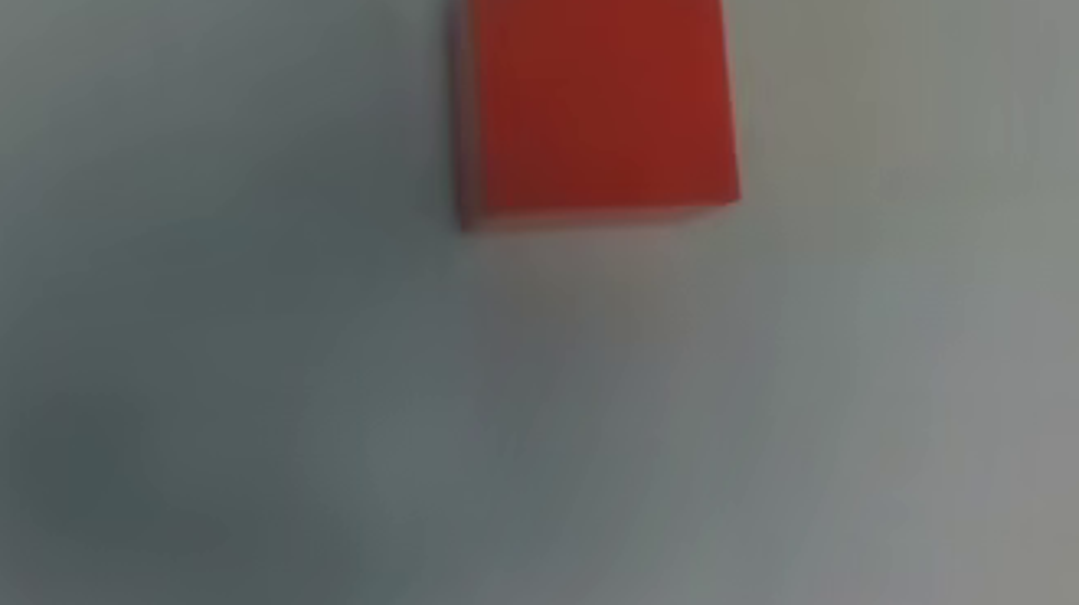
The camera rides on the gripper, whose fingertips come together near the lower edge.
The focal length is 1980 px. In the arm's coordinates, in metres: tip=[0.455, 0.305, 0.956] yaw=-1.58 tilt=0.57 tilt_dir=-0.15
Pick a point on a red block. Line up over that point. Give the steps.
Red block: at (596, 67)
Spot straight below the gripper: (381, 497)
Offset right in the image ~ 0.031 m
Offset up in the image ~ 0.065 m
Image right, in the arm's axes = (cos(yaw), sin(yaw)) = (cos(-1.58), sin(-1.58)) = (-0.009, -1.000)
Image up, in the arm's axes = (-sin(yaw), cos(yaw)) = (1.000, -0.009)
Move = offset right * image right + offset up * image up = 0.031 * (-0.009, -1.000) + 0.065 * (1.000, -0.009) = (0.065, -0.032) m
Target = tip + move = (0.455, 0.305) + (0.065, -0.032) = (0.520, 0.273) m
Length of the move = sqrt(0.065**2 + (-0.032)**2) = 0.072 m
Lined up already (within 0.02 m)? 0.072 >= 0.02, so no
